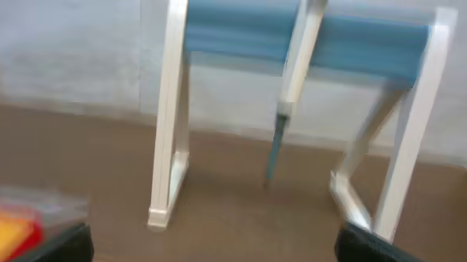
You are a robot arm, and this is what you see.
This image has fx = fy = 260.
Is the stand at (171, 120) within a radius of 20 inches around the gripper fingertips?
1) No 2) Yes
2)
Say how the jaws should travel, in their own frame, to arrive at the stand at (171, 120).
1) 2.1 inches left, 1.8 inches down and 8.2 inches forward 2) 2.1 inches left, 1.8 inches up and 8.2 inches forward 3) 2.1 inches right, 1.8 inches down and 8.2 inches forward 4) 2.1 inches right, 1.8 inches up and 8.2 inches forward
1)
